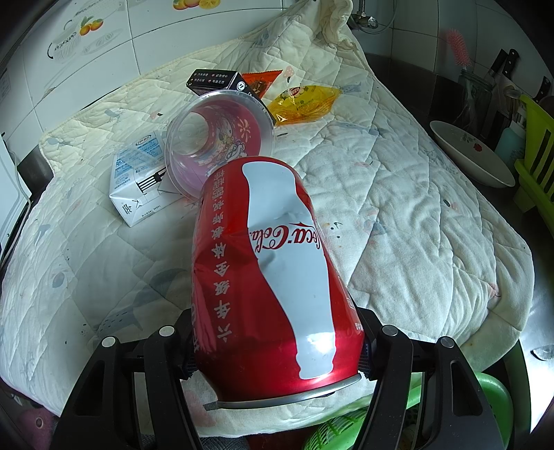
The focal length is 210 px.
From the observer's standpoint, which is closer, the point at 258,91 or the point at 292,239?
the point at 292,239

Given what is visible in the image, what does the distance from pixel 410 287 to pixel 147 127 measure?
46.1cm

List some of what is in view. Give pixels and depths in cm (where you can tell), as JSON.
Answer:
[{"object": "green basket", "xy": [346, 432]}, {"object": "tipped plastic cup", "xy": [217, 144], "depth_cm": 21.2}, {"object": "dented red cola can", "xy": [273, 273], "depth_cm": 6.4}]

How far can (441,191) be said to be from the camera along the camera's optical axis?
0.170 m

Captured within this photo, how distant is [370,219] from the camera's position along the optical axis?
5.98 inches

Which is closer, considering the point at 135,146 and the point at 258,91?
the point at 135,146

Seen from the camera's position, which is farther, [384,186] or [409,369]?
[384,186]

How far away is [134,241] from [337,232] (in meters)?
0.165

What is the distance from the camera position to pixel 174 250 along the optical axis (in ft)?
0.477

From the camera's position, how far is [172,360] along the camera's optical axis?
0.062 meters

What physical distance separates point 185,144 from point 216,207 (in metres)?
0.223

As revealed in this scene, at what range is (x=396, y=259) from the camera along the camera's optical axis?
0.421ft

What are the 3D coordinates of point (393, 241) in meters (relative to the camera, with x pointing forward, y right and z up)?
(0.138, 0.085, -0.004)

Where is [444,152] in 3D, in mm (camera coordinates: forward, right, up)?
(212, 234, 116)

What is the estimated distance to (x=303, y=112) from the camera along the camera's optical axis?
0.259 m

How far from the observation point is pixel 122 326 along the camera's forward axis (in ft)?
0.351

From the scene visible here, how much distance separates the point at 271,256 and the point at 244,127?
0.490 ft

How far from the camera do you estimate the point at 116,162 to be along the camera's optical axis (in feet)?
0.550
